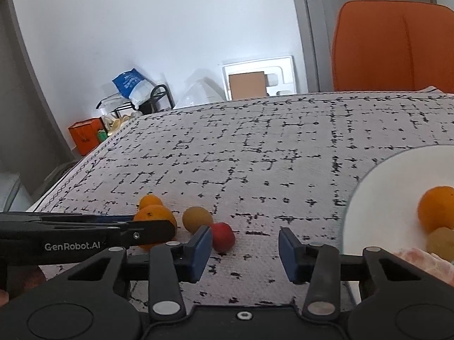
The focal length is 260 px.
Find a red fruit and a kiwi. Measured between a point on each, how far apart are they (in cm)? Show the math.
Red fruit: pixel (222, 233), depth ≈ 20.1 cm
Kiwi: pixel (444, 242), depth ≈ 13.2 cm
Gap in the image plane ≈ 14.9 cm
Depth gap = 20.1 - 13.2 = 6.9 cm
Straight-line distance = √(gap in the image plane² + depth gap²) = √(14.9² + 6.9²) = 16.4 cm
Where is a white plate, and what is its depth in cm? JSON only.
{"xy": [381, 215], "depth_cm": 17.1}
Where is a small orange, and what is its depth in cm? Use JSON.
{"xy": [442, 206], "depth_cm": 14.5}
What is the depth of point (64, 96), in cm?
213.6
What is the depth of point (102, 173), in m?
0.371
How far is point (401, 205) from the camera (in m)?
0.180
